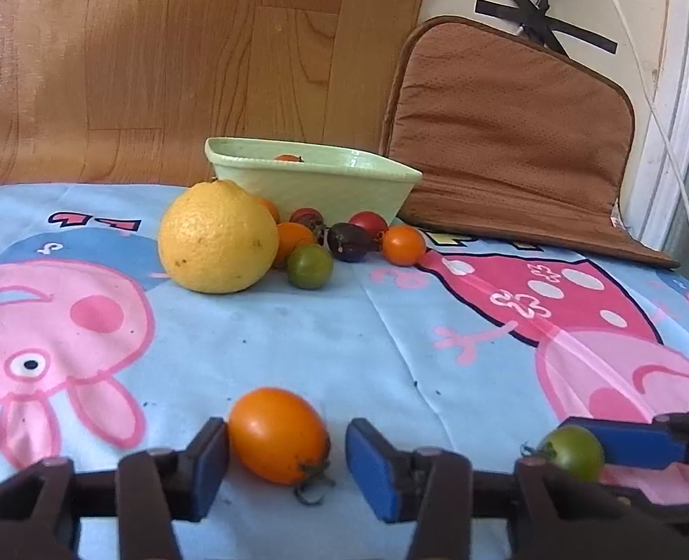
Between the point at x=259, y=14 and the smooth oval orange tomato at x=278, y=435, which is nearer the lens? smooth oval orange tomato at x=278, y=435
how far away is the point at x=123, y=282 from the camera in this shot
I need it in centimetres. 24.5
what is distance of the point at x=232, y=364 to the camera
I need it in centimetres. 19.8
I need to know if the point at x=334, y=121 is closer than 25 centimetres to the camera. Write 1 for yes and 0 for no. 0
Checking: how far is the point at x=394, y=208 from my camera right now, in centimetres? 37.8
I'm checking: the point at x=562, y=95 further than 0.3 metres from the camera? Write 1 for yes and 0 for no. 1
